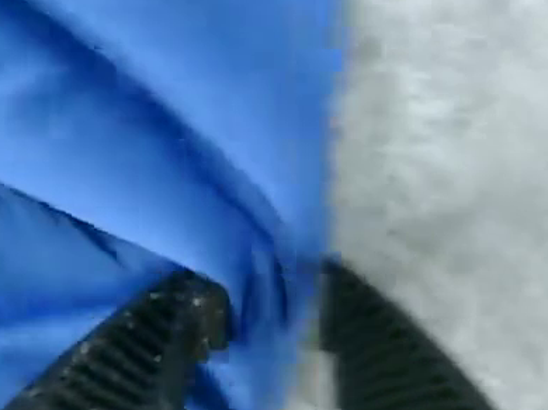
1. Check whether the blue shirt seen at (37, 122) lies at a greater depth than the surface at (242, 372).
No.
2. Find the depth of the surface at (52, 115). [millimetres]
It's 126 mm away.
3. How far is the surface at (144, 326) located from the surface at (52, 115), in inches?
approx 1.8 in
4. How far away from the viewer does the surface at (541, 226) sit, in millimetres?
It's 146 mm away.
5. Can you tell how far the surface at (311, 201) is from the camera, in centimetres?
Looks like 13.5 cm.
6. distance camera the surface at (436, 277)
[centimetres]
Roughly 15.3 cm from the viewpoint.
